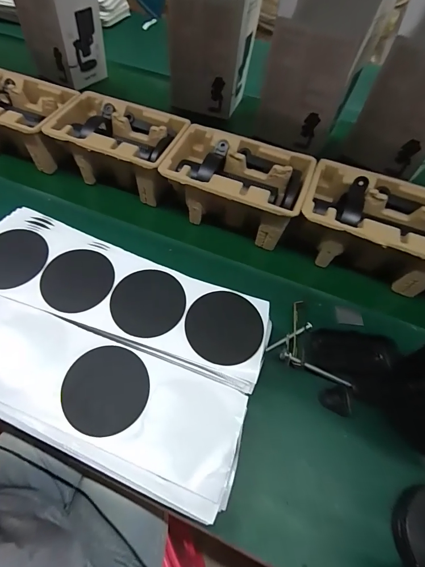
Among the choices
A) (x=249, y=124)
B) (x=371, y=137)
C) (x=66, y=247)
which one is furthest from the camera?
(x=249, y=124)

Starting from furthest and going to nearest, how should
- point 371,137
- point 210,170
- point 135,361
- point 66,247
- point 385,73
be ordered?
point 371,137 → point 385,73 → point 210,170 → point 66,247 → point 135,361

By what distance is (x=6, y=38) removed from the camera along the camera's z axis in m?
0.89

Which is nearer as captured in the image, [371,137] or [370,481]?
[370,481]

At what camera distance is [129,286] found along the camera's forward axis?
0.42 m

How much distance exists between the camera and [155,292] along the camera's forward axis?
1.377 ft

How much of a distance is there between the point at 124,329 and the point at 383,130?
615 millimetres

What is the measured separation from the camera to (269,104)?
69.7 cm

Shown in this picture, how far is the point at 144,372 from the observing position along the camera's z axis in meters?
0.37

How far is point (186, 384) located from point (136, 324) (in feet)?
0.30

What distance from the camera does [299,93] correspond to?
62.9 centimetres

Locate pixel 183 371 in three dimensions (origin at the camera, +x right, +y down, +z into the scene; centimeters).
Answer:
(-3.6, 10.0, 37.7)

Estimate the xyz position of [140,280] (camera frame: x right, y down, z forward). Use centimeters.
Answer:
(-9.9, -0.5, 42.8)

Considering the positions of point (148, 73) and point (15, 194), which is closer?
point (15, 194)

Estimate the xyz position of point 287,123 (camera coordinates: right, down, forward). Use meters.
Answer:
(0.154, -0.338, 0.691)

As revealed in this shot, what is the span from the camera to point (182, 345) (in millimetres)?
389

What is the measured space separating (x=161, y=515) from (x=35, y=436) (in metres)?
0.29

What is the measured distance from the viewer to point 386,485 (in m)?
0.40

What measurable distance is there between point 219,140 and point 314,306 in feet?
1.06

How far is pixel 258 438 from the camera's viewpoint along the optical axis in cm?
43.0

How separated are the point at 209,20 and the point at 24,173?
0.47 m

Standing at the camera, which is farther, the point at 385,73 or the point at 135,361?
the point at 385,73

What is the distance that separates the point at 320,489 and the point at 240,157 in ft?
1.56
